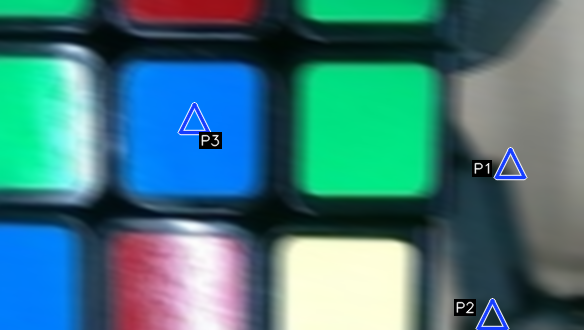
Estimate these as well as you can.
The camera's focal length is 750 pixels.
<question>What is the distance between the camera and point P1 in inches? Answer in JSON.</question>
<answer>{"estimate_in": 12.1}</answer>
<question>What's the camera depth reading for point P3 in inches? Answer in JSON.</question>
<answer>{"estimate_in": 3.4}</answer>
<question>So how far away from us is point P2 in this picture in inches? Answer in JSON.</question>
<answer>{"estimate_in": 5.3}</answer>
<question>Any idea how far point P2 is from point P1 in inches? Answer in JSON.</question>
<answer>{"estimate_in": 7.2}</answer>
